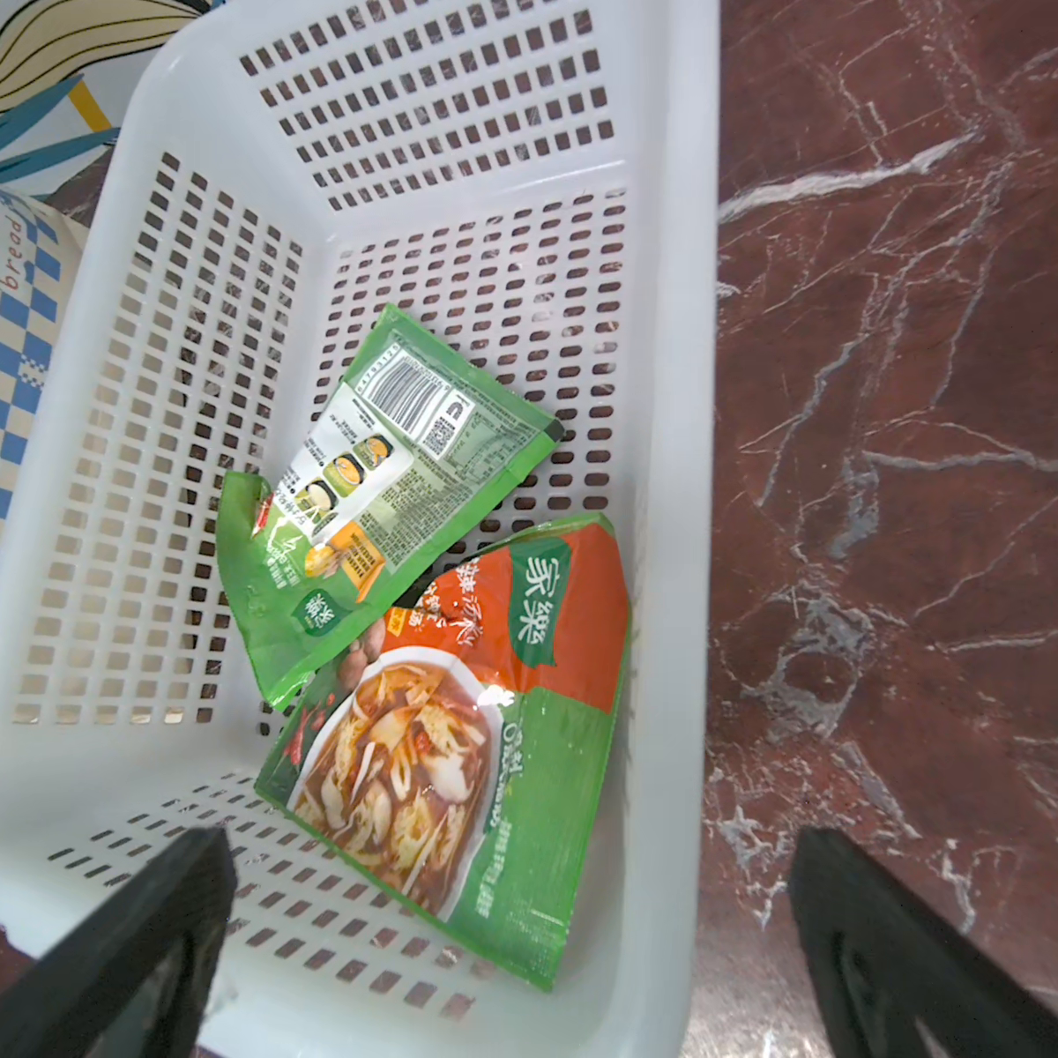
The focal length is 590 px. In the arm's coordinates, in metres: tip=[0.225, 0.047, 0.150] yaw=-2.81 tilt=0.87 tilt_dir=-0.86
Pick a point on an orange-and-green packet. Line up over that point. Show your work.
Orange-and-green packet: pixel (472, 733)
Spot straight below the gripper: (663, 791)
Offset right in the picture: about -0.051 m
Offset up in the picture: about 0.019 m
Picture right, in the arm's axes = (cos(yaw), sin(yaw)) = (cos(-2.81), sin(-2.81)) = (-0.946, -0.326)
Picture up, in the arm's axes = (-sin(yaw), cos(yaw)) = (0.326, -0.946)
Move = offset right * picture right + offset up * picture up = -0.051 * (-0.946, -0.326) + 0.019 * (0.326, -0.946) = (0.054, -0.001) m
Goal = tip + move = (0.225, 0.047) + (0.054, -0.001) = (0.279, 0.046) m
Distance to move = sqrt(0.054^2 + (-0.001)^2) = 0.054 m
Lined up already (within 0.02 m)? 0.054 >= 0.02, so no
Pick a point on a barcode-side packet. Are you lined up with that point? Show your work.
Barcode-side packet: pixel (408, 467)
Spot straight below the gripper: (663, 791)
Offset right in the picture: about -0.103 m
Offset up in the picture: about 0.128 m
Picture right, in the arm's axes = (cos(yaw), sin(yaw)) = (cos(-2.81), sin(-2.81)) = (-0.946, -0.326)
Picture up, in the arm's axes = (-sin(yaw), cos(yaw)) = (0.326, -0.946)
Move = offset right * picture right + offset up * picture up = -0.103 * (-0.946, -0.326) + 0.128 * (0.326, -0.946) = (0.139, -0.088) m
Goal = tip + move = (0.225, 0.047) + (0.139, -0.088) = (0.364, -0.041) m
Distance to move = sqrt(0.139^2 + (-0.088)^2) = 0.165 m
Lined up (within 0.02 m)? 0.165 >= 0.02, so no
